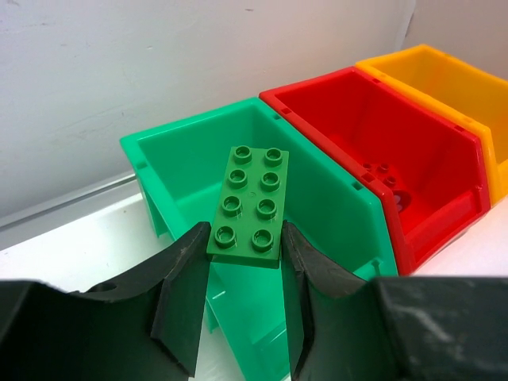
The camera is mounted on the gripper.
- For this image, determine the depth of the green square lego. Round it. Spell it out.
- fourteen centimetres
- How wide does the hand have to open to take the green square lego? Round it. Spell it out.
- three centimetres
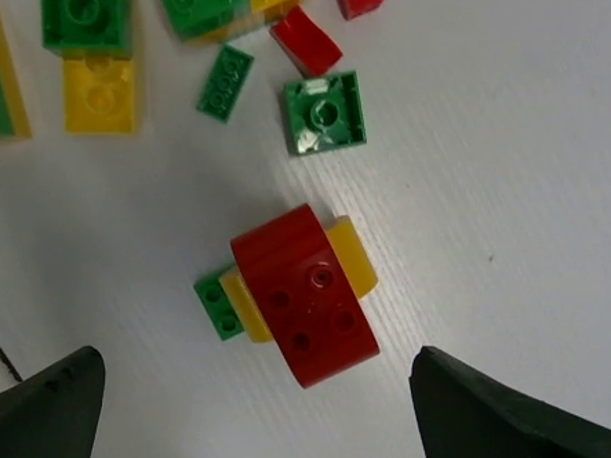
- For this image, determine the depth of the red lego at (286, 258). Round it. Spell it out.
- eighteen centimetres
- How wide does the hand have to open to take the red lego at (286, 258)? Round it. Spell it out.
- three centimetres
